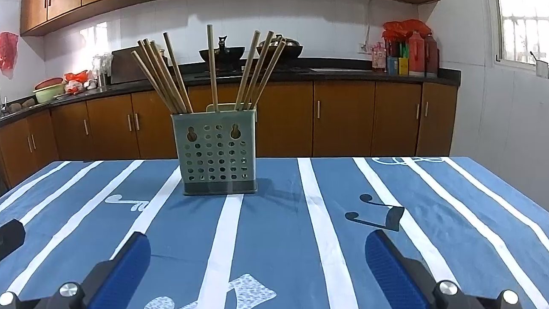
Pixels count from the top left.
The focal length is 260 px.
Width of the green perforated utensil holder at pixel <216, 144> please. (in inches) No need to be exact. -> approximately 5 inches
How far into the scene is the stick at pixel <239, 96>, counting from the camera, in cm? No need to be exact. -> approximately 38 centimetres
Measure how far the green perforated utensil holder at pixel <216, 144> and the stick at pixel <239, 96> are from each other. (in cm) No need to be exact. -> approximately 9 centimetres
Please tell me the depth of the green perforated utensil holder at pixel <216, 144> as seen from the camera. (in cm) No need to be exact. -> approximately 41 centimetres
